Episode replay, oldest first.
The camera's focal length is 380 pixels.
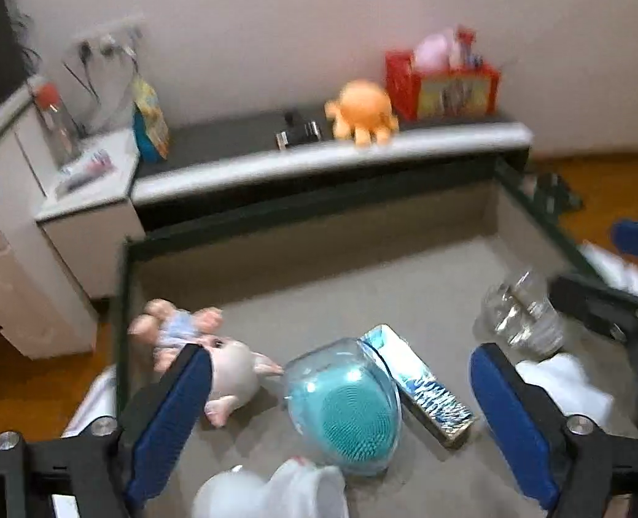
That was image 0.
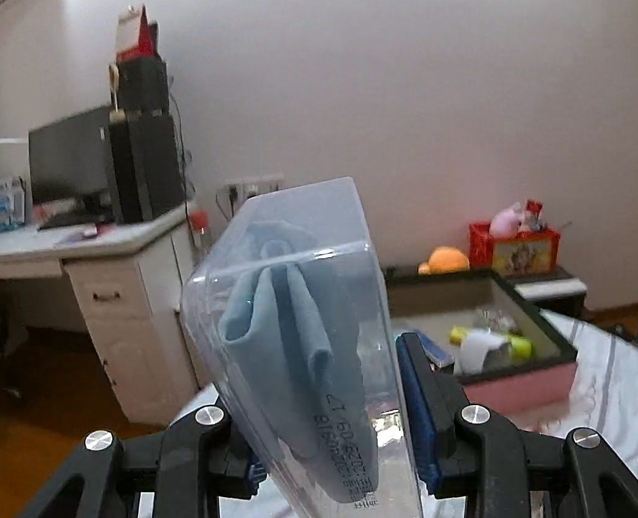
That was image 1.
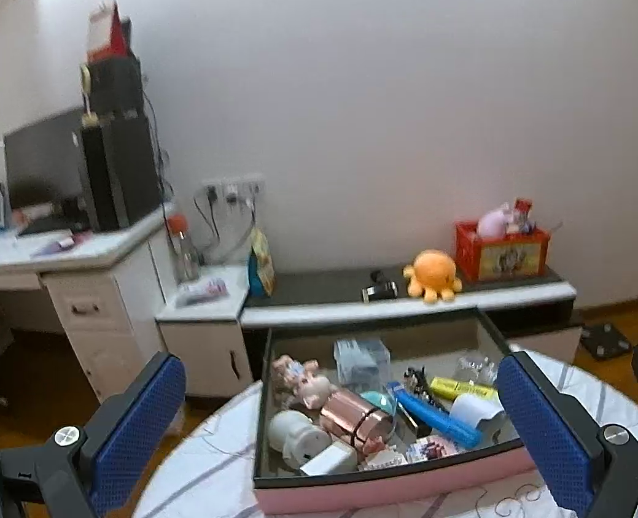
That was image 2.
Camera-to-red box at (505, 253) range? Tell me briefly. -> Depth: 124.5 cm.
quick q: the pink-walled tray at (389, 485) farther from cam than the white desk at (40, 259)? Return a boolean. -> false
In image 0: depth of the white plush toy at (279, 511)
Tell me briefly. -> 12.2 cm.
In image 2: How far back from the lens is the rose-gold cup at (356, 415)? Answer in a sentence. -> I'd say 31.7 cm.
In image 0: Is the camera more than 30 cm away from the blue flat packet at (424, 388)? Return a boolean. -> false
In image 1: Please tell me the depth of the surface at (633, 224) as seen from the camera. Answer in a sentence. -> The camera is 139.3 cm from the surface at (633, 224).
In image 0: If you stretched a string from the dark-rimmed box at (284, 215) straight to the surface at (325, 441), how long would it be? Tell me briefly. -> Close to 14.2 cm.
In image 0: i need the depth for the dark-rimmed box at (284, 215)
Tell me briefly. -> 24.5 cm, roughly.
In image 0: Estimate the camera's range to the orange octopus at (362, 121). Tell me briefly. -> Depth: 94.9 cm.
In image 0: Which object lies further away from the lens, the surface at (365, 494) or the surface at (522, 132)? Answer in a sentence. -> I think the surface at (522, 132).
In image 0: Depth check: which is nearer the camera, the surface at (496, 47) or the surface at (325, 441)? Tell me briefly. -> The surface at (325, 441), by the look of it.
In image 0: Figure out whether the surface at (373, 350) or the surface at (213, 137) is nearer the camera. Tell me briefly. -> The surface at (373, 350).
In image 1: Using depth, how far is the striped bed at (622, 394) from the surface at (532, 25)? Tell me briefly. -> Looks like 153.0 cm.
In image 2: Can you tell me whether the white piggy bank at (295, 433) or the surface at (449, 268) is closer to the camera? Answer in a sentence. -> The white piggy bank at (295, 433) sits closer.
